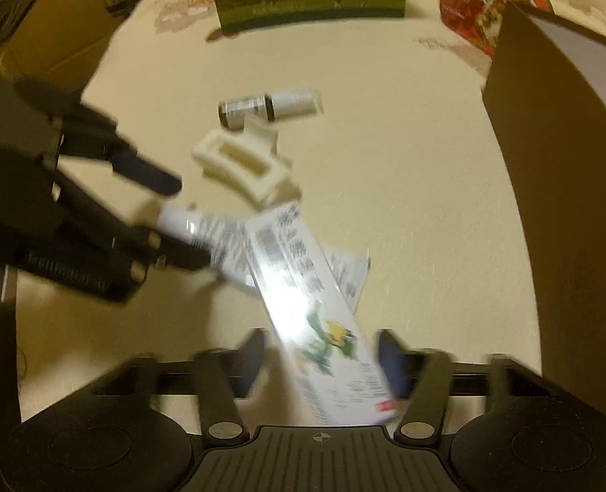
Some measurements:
<question>Looking at this photo, what's the depth of the carton seen at (317, 318) in centimetres? Round it.</question>
<answer>14 cm</answer>
<question>Does the camera see the spot at (431, 370) at a greater distance than the spot at (337, 373)?</question>
<answer>no</answer>
<question>Which of the spot at (162, 34) and the spot at (496, 384) is the camera farther from?</question>
<answer>the spot at (162, 34)</answer>
<question>what depth is the spot at (130, 165) at
I need it in centimetres. Round it.</question>
<answer>18 cm</answer>
<question>The spot at (299, 423) closer than 20 cm to the lens?</question>
<answer>yes</answer>
<question>Camera distance of the spot at (165, 135) in centimetres? Round it.</question>
<answer>28 cm</answer>
